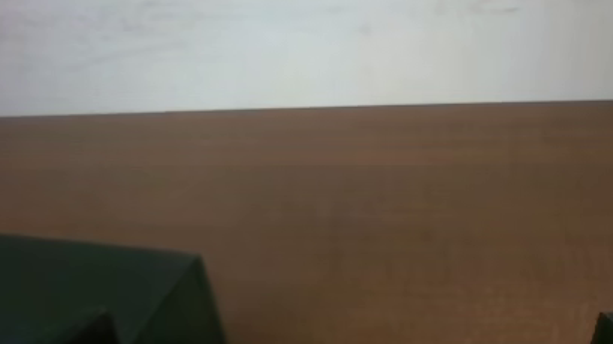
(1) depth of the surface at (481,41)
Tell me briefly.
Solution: About 56.4 cm from the camera.
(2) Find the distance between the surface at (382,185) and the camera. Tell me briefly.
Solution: Maybe 46.5 cm.
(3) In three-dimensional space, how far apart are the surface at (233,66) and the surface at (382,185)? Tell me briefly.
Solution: Straight line: 29.4 cm.
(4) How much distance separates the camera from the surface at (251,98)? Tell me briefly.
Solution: 67.2 cm.
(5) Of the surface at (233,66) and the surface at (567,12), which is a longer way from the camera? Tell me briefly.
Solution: The surface at (233,66).
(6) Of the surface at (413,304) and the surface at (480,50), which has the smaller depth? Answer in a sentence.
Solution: The surface at (413,304) sits closer.
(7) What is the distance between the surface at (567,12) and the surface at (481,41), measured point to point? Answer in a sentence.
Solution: My estimate is 9.9 cm.
